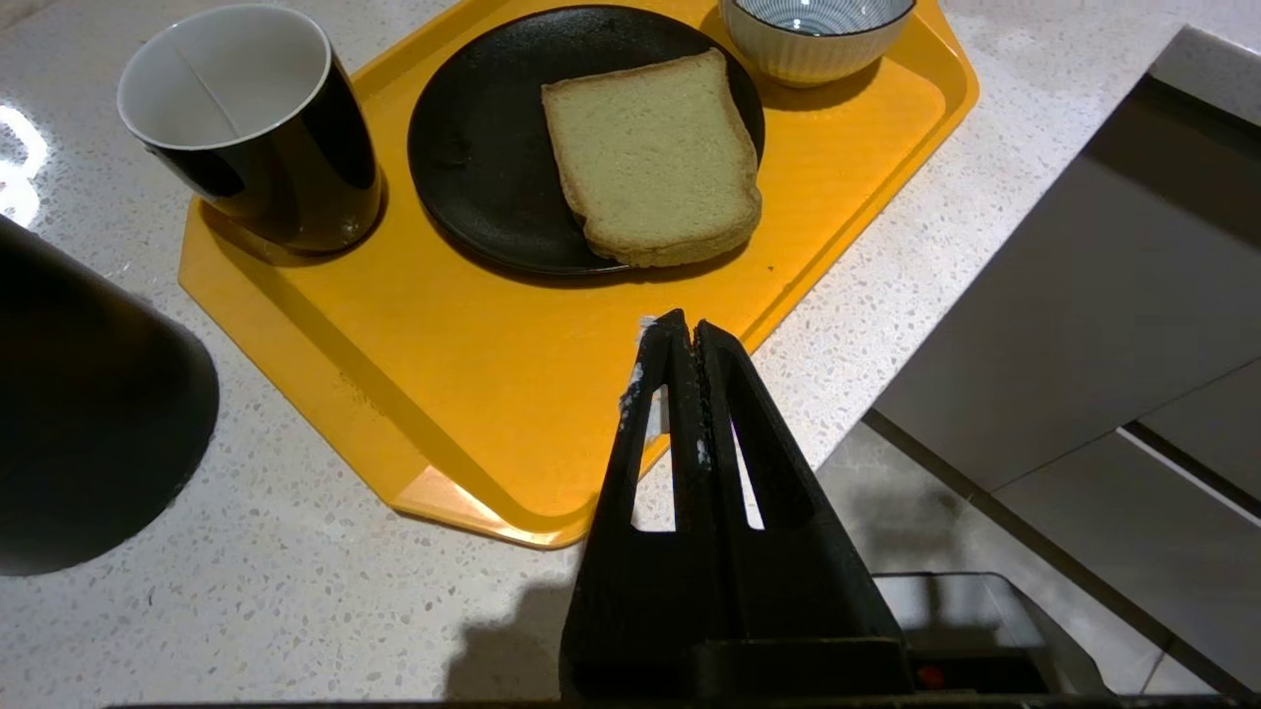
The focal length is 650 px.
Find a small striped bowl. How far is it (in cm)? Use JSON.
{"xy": [812, 40], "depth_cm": 33.8}
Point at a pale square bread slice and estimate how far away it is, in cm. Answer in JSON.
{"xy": [645, 126], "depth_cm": 35.6}
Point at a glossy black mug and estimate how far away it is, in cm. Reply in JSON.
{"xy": [238, 106], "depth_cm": 32.0}
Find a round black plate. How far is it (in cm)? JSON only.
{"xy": [479, 144], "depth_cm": 37.2}
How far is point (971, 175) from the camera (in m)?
0.371
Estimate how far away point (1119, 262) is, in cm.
59.6
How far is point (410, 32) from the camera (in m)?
0.430
